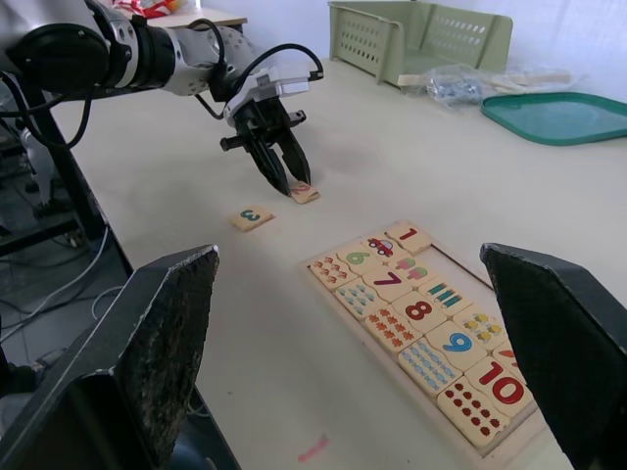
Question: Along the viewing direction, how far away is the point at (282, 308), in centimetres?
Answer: Maybe 29.8 cm.

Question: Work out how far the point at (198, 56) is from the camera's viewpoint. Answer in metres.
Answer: Maybe 0.395 m.

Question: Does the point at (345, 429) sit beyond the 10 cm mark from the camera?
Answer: yes

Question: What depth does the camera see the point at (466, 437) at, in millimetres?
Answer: Depth: 219 mm.

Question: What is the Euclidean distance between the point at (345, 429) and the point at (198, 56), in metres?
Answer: That's roughly 0.370 m.

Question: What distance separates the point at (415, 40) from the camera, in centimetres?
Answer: That's 92.3 cm.

